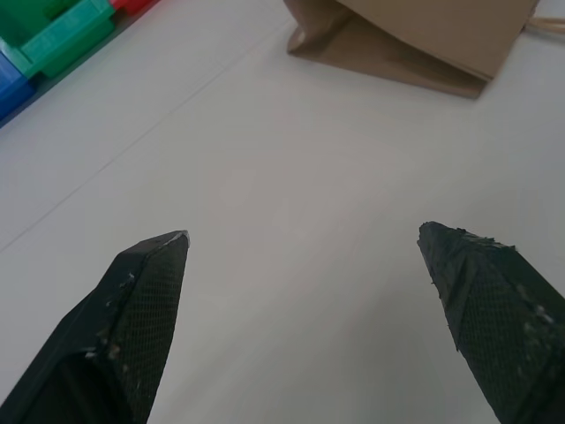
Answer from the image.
The real-world distance between the bag @ column 415, row 41 and point column 122, row 327 is approximately 22 centimetres.
The real-world distance between point column 233, row 94 and point column 521, row 283 is approximately 27 centimetres.
The real-world distance between point column 516, row 261 and point column 440, row 278 is approximately 2 centimetres.
In the depth comparison of the bag @ column 415, row 41 and point column 440, row 278, the closer one is point column 440, row 278.
